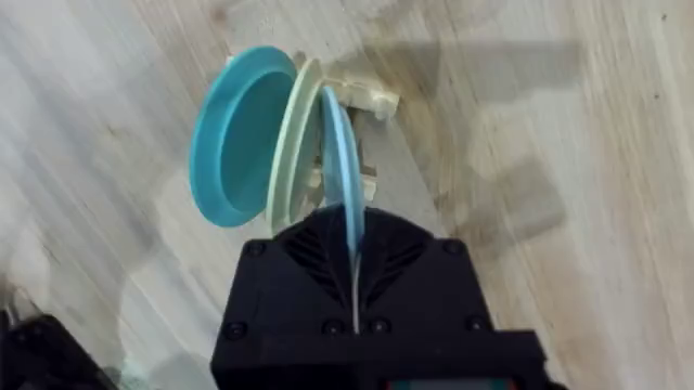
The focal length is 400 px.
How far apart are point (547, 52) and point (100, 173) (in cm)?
36.3

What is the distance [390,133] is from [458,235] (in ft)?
0.34

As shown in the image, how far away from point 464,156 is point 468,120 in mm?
28

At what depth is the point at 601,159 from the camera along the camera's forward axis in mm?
304

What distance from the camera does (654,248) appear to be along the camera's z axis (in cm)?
32.7

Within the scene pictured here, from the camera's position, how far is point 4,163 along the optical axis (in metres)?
0.34

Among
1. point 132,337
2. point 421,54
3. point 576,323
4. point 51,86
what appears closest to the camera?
point 421,54

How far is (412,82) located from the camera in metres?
0.29

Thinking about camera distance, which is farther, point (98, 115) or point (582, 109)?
point (98, 115)

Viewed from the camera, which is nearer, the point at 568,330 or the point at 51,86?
the point at 51,86

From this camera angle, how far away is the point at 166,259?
35.9 cm

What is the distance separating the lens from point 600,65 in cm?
28.1

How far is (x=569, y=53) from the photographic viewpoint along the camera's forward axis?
0.917 ft

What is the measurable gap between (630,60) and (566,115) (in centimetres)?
5.4

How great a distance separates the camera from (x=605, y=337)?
1.181 feet

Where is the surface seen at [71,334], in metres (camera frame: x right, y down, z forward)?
(-0.281, 0.146, 0.396)

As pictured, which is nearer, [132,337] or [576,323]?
[576,323]

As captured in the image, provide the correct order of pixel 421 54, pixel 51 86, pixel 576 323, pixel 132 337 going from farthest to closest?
pixel 132 337
pixel 576 323
pixel 51 86
pixel 421 54

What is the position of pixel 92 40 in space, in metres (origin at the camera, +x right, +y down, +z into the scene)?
(-0.194, -0.111, 0.296)

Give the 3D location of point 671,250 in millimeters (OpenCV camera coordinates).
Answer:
(264, 51, 327)

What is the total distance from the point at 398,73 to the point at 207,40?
14.2 cm

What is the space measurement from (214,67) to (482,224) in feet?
0.80

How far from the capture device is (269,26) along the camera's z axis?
28.5 centimetres
